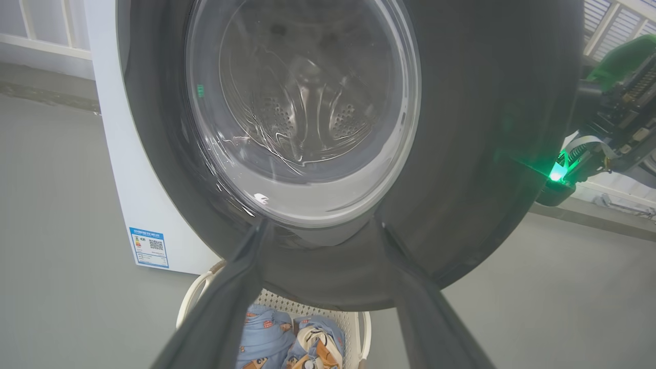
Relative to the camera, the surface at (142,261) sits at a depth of 0.541m.
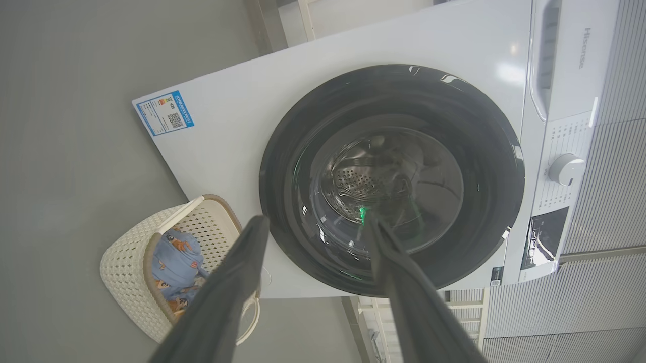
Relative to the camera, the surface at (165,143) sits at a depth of 0.503m.
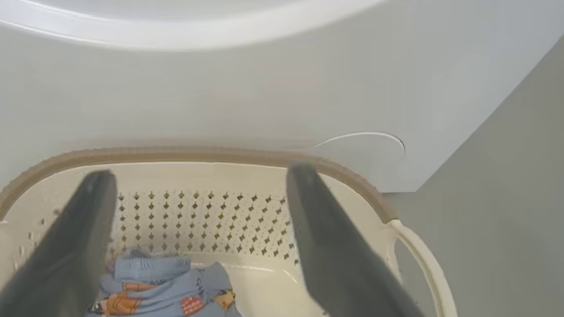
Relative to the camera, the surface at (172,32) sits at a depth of 0.272m.
